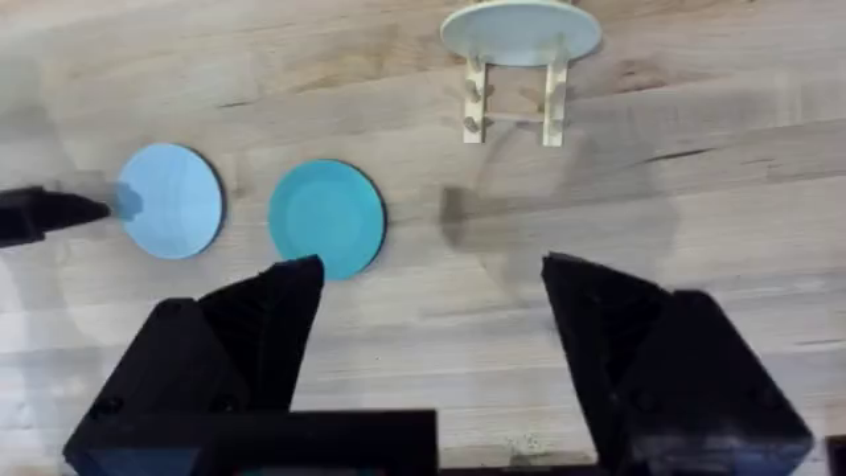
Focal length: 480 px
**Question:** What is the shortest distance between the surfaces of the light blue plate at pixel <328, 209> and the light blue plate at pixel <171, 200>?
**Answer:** 4.8cm

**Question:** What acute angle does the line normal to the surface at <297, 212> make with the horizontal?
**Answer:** 89 degrees

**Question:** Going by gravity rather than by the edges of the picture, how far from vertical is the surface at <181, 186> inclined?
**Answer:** 87 degrees

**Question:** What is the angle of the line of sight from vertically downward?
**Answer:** 14 degrees

